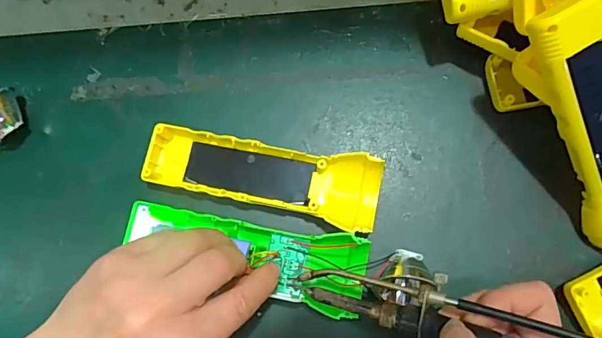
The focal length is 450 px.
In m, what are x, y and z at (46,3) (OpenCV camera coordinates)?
(-0.203, -0.132, 0.362)

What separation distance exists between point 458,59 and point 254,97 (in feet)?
0.51

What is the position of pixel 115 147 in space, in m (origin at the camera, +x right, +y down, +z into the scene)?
(-0.137, -0.016, 0.336)

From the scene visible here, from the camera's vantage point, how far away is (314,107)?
33.3 cm

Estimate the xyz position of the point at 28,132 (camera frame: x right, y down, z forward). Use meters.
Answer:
(-0.207, -0.028, 0.346)

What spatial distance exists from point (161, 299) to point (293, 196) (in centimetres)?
12.4

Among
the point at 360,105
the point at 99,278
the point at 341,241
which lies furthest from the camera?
the point at 360,105

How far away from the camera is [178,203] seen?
0.33 metres

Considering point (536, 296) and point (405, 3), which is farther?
point (405, 3)

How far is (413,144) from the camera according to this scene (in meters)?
0.32

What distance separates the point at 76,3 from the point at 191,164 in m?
0.17

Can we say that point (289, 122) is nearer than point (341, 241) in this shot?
No

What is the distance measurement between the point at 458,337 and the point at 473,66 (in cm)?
20.1

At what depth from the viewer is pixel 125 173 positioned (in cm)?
33.2

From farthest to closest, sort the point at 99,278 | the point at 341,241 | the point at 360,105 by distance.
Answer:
the point at 360,105 > the point at 341,241 > the point at 99,278

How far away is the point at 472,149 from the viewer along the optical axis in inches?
12.65

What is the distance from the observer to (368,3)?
0.35 m

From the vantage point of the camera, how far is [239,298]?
0.789 feet

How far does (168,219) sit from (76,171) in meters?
0.09

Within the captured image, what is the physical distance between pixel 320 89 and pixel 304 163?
61 millimetres

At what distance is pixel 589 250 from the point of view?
0.987ft

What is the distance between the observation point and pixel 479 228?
31.3 centimetres
